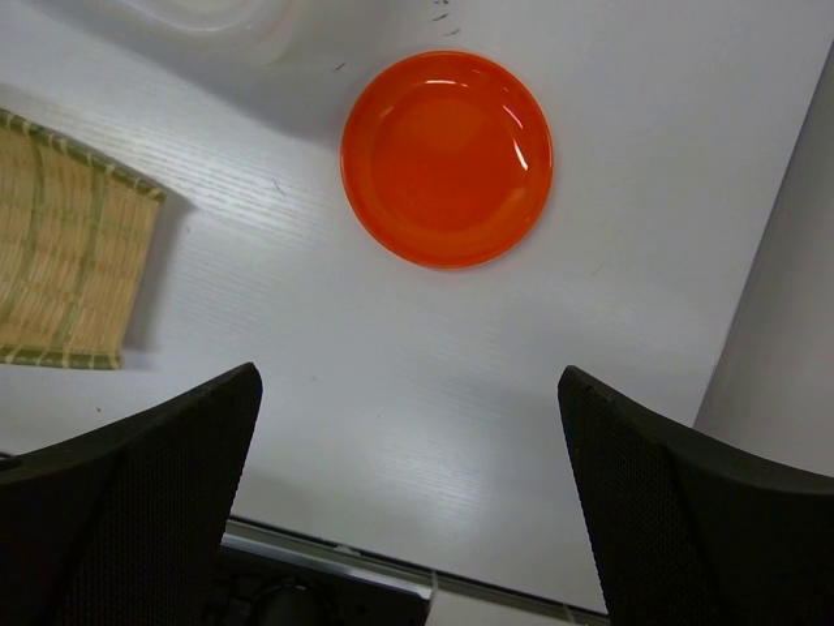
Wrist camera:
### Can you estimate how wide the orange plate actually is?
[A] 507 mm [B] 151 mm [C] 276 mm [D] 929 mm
[B] 151 mm

